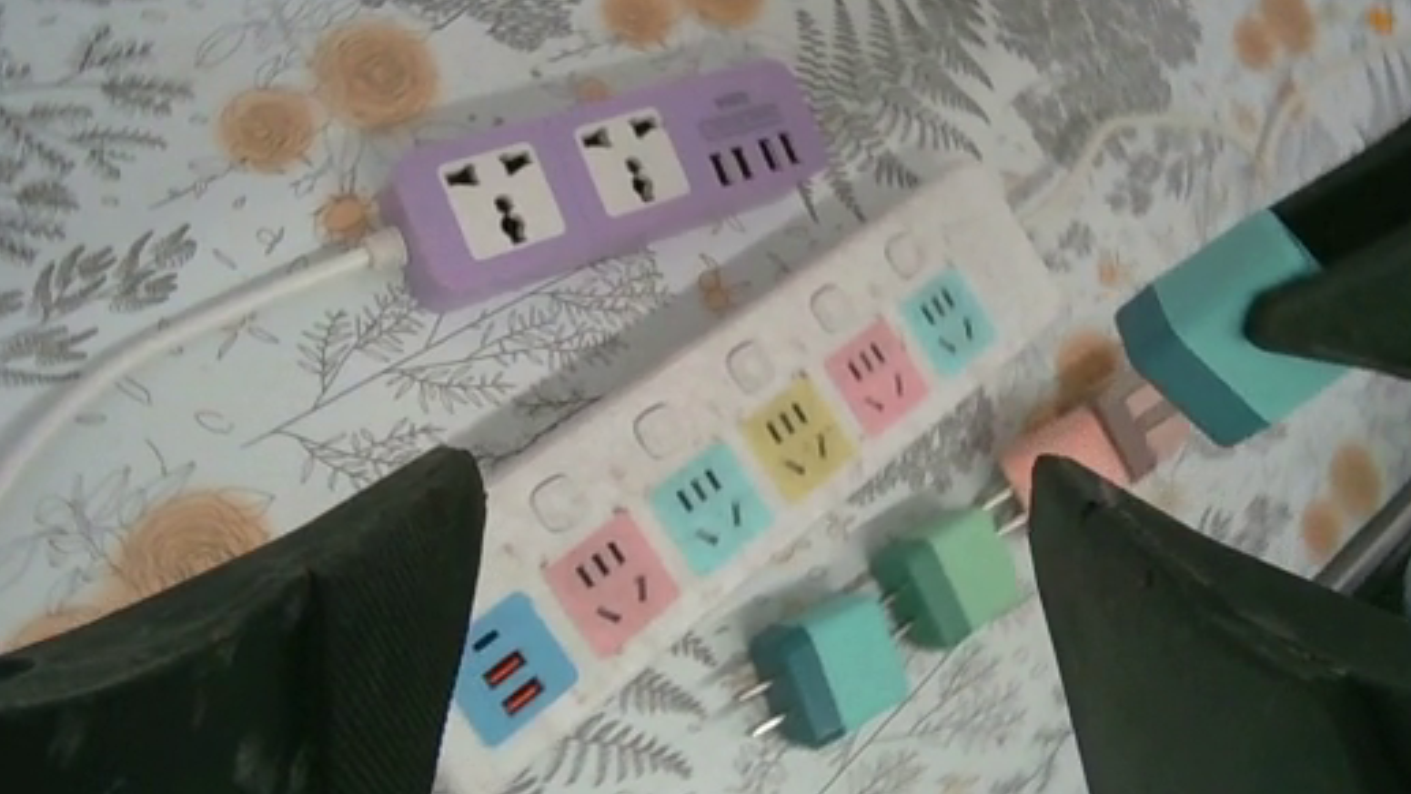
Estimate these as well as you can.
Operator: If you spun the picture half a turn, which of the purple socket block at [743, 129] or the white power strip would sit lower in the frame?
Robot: the purple socket block
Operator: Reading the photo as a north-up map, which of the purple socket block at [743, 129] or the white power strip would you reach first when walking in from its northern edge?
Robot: the purple socket block
